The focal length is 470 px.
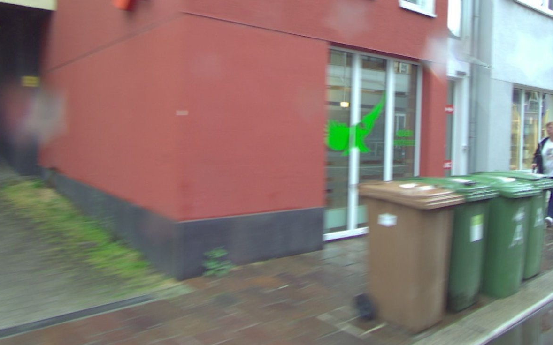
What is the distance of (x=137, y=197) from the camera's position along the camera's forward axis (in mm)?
5390

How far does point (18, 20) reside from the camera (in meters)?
9.96

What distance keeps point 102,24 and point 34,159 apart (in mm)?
5190

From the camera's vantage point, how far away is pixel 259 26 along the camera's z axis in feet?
16.1

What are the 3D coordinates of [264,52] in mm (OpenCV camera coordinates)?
(-133, -1249, 4960)

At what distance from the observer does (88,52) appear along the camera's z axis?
6.94m

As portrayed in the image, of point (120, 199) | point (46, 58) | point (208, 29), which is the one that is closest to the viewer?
point (208, 29)

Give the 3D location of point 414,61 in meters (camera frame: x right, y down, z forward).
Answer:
(2.07, -1.61, 6.95)

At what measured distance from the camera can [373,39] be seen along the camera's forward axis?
6.06 meters

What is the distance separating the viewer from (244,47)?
4824 mm

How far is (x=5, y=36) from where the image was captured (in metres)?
11.7

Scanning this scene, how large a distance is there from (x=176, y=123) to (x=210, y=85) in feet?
1.61

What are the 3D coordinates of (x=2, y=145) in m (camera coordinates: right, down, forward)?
(-7.46, -0.71, 12.48)

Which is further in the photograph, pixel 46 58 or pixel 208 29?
pixel 46 58

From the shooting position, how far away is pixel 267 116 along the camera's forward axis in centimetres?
505

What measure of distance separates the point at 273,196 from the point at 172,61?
1.77 metres

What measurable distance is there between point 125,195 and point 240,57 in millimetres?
2256

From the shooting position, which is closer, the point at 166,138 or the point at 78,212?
the point at 166,138

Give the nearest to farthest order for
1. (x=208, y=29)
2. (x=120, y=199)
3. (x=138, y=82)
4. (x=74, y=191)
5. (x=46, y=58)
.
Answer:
(x=208, y=29) < (x=138, y=82) < (x=120, y=199) < (x=74, y=191) < (x=46, y=58)

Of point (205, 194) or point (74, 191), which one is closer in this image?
point (205, 194)

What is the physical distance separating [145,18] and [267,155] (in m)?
2.01

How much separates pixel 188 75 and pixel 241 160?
3.39 ft

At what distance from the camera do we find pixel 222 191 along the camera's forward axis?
15.7 feet
